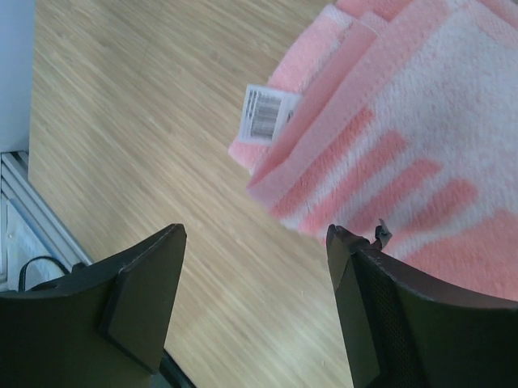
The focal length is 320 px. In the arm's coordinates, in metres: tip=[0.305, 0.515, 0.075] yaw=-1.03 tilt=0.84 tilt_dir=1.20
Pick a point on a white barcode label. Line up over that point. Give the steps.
White barcode label: at (269, 108)
Spot straight below the gripper: (281, 218)
Offset right in the picture ~ -0.013 m
Offset up in the picture ~ 0.057 m
Picture right, in the arm's axes = (cos(yaw), sin(yaw)) = (cos(-1.03), sin(-1.03)) = (0.515, -0.857)
Picture up, in the arm's axes = (-sin(yaw), cos(yaw)) = (0.857, 0.515)
Move = offset right * picture right + offset up * picture up = -0.013 * (0.515, -0.857) + 0.057 * (0.857, 0.515) = (0.042, 0.040) m
Goal = tip + move = (0.305, 0.515) + (0.042, 0.040) = (0.347, 0.555) m
Length of the move = sqrt(0.042**2 + 0.040**2) = 0.058 m
Lined up before the move (within 0.02 m)? 0.058 >= 0.02, so no
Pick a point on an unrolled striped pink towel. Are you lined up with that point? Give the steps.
Unrolled striped pink towel: at (409, 145)
Spot straight below the gripper: (281, 218)
Offset right in the picture ~ 0.057 m
Offset up in the picture ~ 0.041 m
Picture right, in the arm's axes = (cos(yaw), sin(yaw)) = (cos(-1.03), sin(-1.03)) = (0.515, -0.857)
Picture up, in the arm's axes = (-sin(yaw), cos(yaw)) = (0.857, 0.515)
Move = offset right * picture right + offset up * picture up = 0.057 * (0.515, -0.857) + 0.041 * (0.857, 0.515) = (0.064, -0.028) m
Goal = tip + move = (0.305, 0.515) + (0.064, -0.028) = (0.369, 0.487) m
Length of the move = sqrt(0.064**2 + (-0.028)**2) = 0.070 m
Lined up (within 0.02 m)? 0.070 >= 0.02, so no
